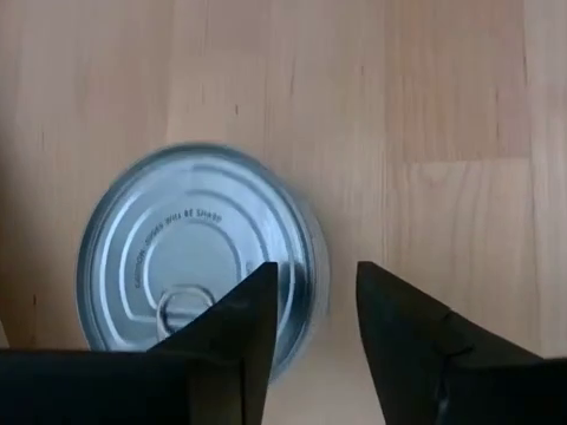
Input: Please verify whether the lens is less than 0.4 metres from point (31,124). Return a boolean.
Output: true
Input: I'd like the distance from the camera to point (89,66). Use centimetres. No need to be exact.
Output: 19 centimetres
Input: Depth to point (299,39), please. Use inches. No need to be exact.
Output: 6 inches
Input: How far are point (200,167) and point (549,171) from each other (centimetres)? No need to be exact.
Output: 11 centimetres
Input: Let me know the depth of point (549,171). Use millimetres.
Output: 123 millimetres
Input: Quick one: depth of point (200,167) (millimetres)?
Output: 122 millimetres
